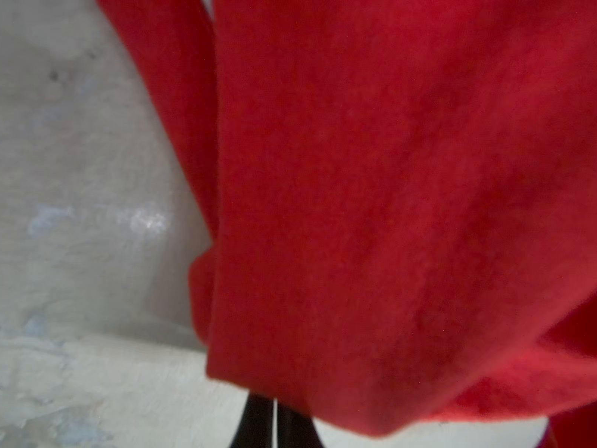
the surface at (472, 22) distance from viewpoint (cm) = 5.0
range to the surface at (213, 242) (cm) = 7.2
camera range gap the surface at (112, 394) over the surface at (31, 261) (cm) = 2.6
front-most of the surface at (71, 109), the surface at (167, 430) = surface at (71, 109)
